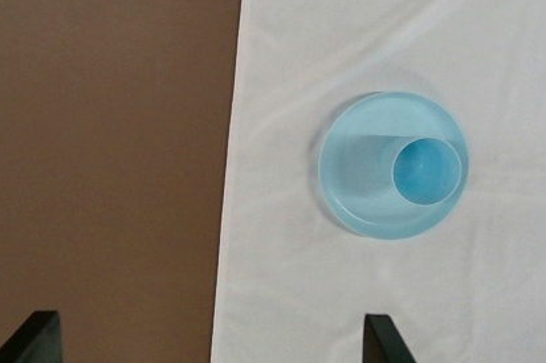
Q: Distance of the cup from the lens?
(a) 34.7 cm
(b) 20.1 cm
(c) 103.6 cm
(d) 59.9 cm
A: (d)
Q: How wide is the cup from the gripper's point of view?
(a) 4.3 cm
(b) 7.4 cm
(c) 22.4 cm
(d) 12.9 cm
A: (b)
